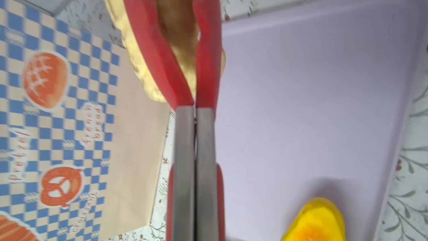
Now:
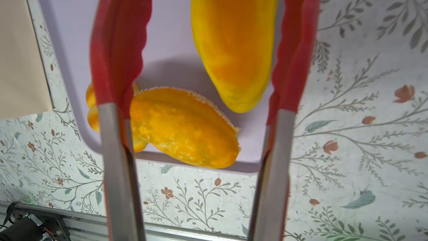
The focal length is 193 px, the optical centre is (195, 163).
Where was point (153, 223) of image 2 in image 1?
out of view
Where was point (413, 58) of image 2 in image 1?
out of view
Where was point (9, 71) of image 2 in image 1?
[136, 205]
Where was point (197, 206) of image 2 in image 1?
out of view
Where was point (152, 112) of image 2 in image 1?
out of view
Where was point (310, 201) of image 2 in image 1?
out of view
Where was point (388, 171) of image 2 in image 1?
out of view
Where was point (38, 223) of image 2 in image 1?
out of view
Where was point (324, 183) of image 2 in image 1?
out of view
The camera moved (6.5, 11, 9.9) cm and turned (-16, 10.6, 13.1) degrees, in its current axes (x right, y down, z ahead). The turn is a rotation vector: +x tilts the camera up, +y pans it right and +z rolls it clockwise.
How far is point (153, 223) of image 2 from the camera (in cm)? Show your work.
Match in image 1: out of view, so can't triangulate
Depth by eye ≈ 31.6 cm
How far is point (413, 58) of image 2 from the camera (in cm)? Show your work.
Match in image 1: out of view, so can't triangulate
Depth by eye ≈ 13.4 cm
